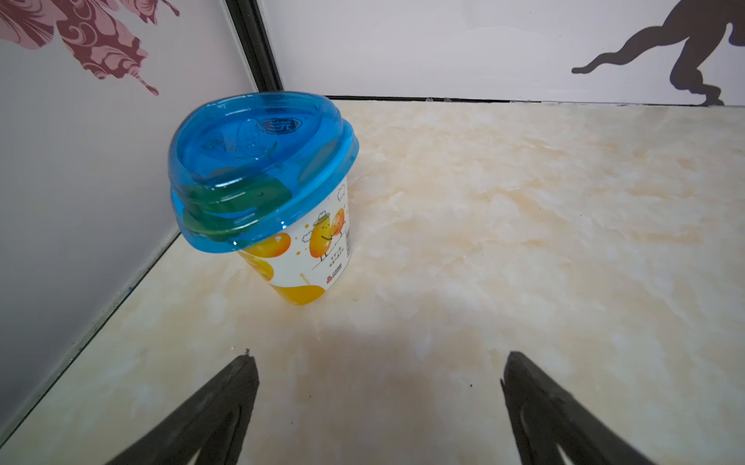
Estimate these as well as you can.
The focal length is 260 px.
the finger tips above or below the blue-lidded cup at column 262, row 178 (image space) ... Below.
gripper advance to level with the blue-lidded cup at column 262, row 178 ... 4.7 centimetres.
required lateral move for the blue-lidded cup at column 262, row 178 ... Left.
